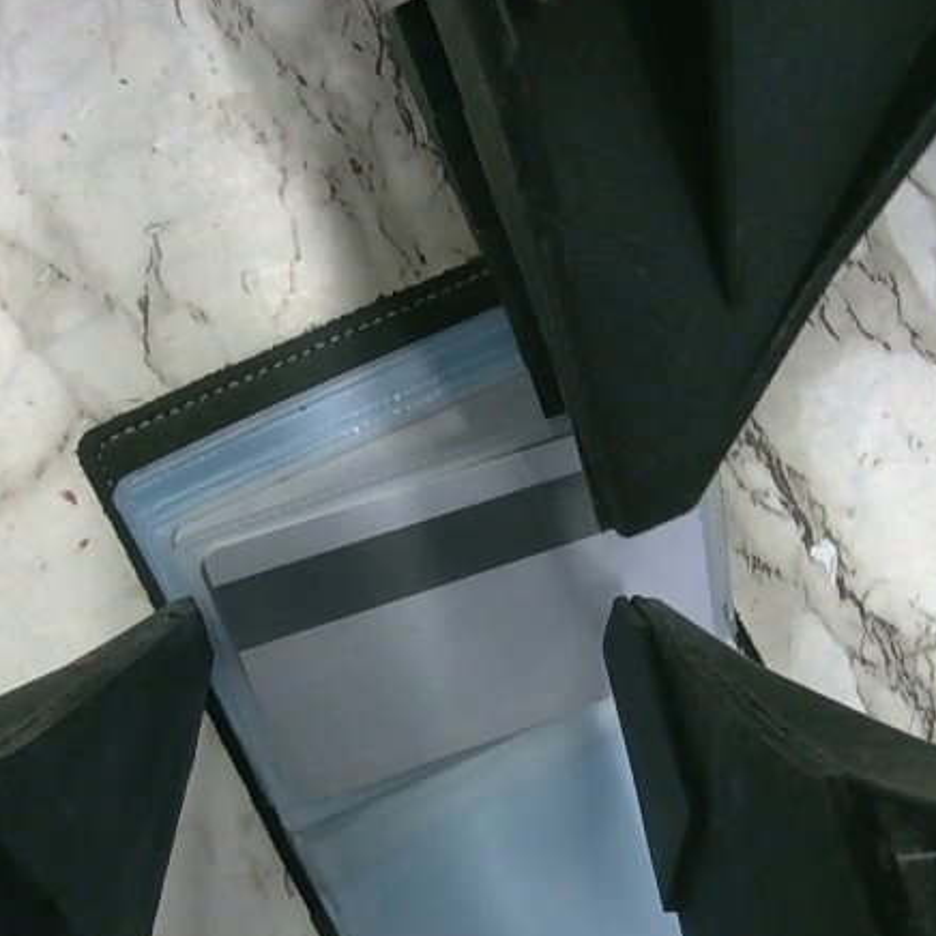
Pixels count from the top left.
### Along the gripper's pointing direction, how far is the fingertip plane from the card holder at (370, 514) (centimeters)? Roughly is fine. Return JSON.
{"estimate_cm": 2}

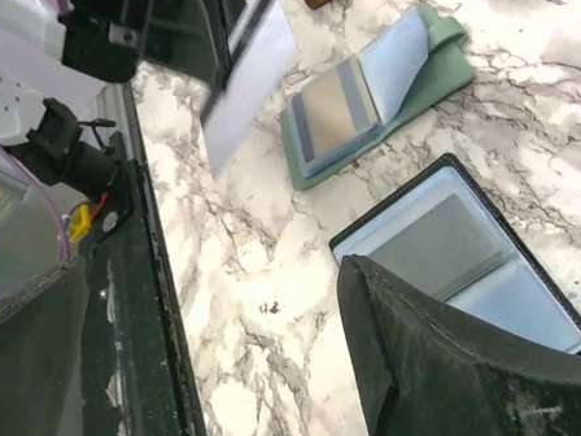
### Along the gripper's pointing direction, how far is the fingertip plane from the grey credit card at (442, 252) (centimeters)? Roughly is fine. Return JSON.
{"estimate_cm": 9}

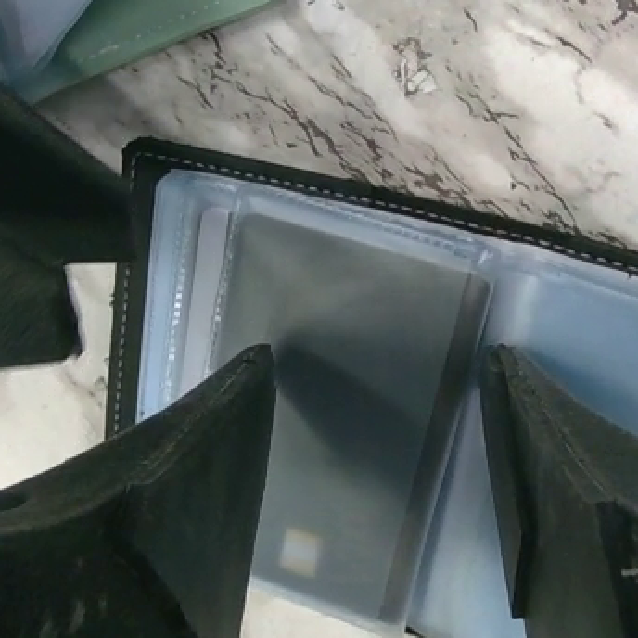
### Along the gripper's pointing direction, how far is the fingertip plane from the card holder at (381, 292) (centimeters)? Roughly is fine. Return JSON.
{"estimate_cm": 1}

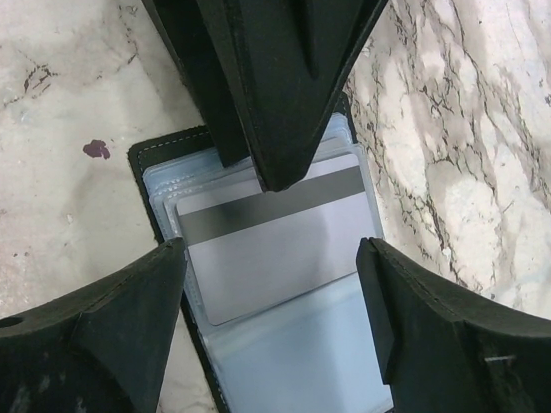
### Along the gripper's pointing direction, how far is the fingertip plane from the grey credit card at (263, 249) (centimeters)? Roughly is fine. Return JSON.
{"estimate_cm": 1}

